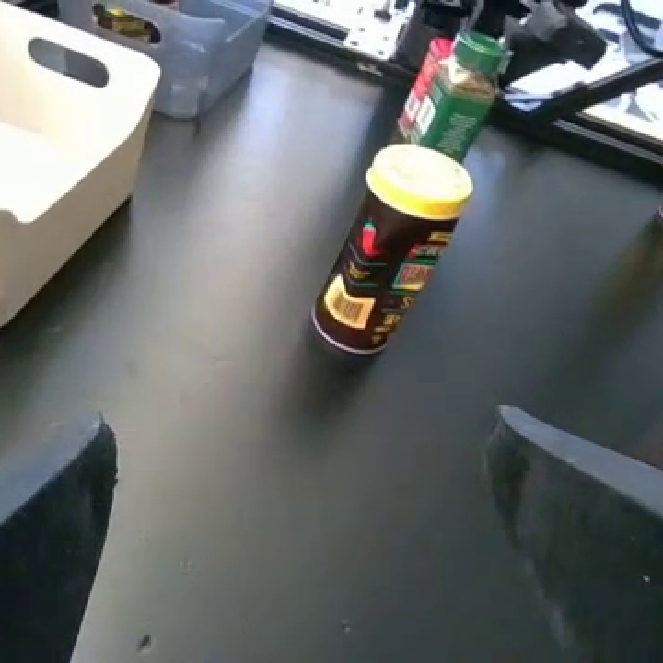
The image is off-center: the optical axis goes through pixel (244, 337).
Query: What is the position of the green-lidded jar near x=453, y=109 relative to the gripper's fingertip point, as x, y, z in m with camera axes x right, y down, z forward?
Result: (0.154, -0.200, 0.356)
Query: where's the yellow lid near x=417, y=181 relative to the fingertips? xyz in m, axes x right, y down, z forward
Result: (0.070, -0.093, 0.166)
